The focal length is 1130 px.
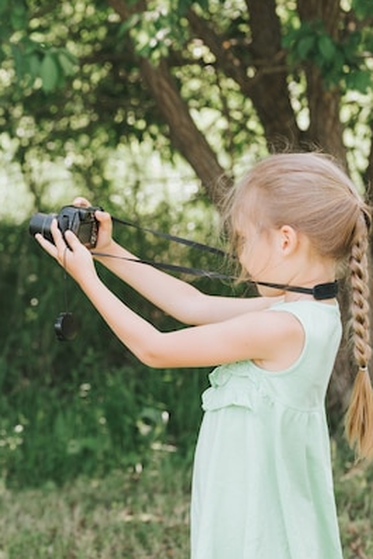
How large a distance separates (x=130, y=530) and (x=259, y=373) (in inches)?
81.1

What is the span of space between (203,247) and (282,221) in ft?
0.74

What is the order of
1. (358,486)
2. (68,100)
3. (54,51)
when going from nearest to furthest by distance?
(54,51) → (358,486) → (68,100)

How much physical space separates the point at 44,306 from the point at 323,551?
3.28 m

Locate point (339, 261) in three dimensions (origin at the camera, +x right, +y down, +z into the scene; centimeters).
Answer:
(30, -4, 222)

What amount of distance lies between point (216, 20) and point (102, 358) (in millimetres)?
1684

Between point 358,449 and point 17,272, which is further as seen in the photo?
point 17,272

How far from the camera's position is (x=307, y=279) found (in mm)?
2176

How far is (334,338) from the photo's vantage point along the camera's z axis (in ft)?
7.10

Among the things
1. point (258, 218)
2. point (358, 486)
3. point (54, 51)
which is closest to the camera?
point (258, 218)

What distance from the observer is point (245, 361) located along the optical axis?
85.1 inches

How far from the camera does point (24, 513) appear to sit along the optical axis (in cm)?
422

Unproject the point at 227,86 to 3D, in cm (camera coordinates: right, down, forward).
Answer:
(20, -95, 555)

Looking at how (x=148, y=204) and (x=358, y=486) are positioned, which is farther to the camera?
(x=148, y=204)

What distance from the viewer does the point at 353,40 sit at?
13.1 feet

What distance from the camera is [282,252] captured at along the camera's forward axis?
2140 mm

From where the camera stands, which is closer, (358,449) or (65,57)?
(358,449)

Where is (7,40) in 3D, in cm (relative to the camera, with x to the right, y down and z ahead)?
(-61, -81, 381)

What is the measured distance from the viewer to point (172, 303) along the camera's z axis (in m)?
2.48

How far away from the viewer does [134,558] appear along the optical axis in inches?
149

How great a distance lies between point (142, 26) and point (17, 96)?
1.44m

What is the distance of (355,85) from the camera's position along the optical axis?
12.8 feet

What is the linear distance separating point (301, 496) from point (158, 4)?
2.22 meters
